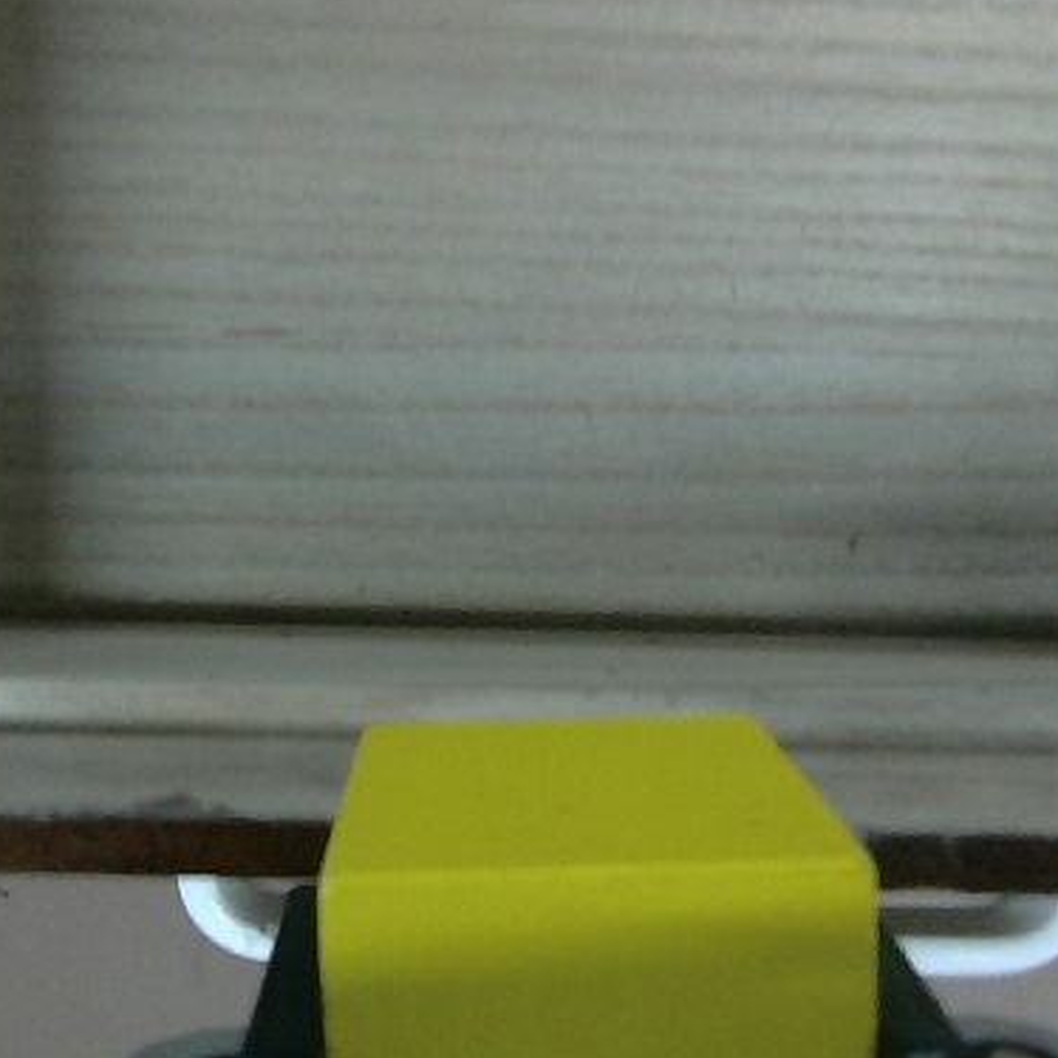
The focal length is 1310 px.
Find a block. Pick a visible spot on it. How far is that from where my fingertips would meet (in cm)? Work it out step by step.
Where the fingertips would meet: pixel (570, 949), depth ~ 16.0 cm
Block: pixel (603, 926), depth ~ 12.4 cm
Ahead = object depth - fingertip depth = 12.4 - 16.0 = -3.6 cm
Right of the fingertips ~ 0.0 cm
Down from the fingertips ~ -1.6 cm
Distance = sqrt(ahead**2 + right**2 + down**2) = sqrt((-3.6)**2 + 0.0**2 + (-1.6)**2) = 3.9 cm
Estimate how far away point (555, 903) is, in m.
0.124
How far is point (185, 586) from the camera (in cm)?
25.4
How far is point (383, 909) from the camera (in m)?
0.123
